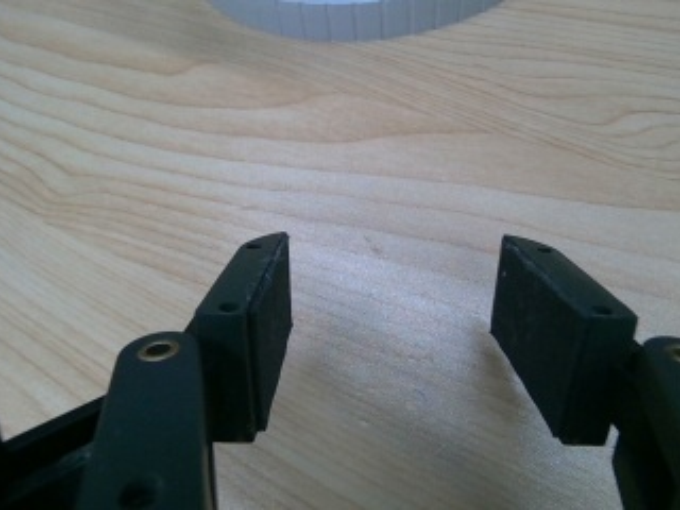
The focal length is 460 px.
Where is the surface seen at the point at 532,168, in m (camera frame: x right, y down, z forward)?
(0.058, -0.026, 0.138)

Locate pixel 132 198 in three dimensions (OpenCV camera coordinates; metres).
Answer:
(-0.066, -0.018, 0.150)

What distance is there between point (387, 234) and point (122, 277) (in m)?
0.077

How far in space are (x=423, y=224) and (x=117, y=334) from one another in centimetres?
8.9

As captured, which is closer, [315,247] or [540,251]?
[540,251]

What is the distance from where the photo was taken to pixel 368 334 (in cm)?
11.7

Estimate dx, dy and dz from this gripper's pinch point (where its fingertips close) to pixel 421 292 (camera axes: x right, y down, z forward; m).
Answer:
(0.009, 0.003, 0.010)

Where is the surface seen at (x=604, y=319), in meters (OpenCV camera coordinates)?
(0.040, 0.010, 0.068)

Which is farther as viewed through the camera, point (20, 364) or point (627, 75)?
point (627, 75)

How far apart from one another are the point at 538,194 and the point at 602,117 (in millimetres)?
39

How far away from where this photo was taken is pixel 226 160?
15.4cm

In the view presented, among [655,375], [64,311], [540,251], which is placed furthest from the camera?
[64,311]

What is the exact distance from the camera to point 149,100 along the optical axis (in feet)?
0.570

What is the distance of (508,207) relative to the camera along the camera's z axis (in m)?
0.132

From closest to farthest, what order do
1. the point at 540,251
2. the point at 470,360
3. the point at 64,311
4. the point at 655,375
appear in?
the point at 655,375 → the point at 540,251 → the point at 470,360 → the point at 64,311

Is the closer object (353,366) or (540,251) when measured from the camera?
(540,251)

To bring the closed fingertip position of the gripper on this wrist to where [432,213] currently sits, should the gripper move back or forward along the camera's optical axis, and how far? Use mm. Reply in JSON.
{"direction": "forward", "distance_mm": 22}

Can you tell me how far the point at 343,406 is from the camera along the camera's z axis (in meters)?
0.109

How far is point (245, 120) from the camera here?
0.533ft

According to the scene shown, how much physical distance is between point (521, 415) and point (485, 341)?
0.062 feet

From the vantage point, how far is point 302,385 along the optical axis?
113 mm

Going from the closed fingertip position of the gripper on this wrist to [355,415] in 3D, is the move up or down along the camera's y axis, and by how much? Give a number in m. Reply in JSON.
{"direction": "down", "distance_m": 0.031}

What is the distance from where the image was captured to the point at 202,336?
73mm

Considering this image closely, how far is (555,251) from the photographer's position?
8.8cm

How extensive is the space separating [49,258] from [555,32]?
0.621 feet

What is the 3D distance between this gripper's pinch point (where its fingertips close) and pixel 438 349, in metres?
0.021

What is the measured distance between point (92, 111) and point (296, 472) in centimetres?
15.0
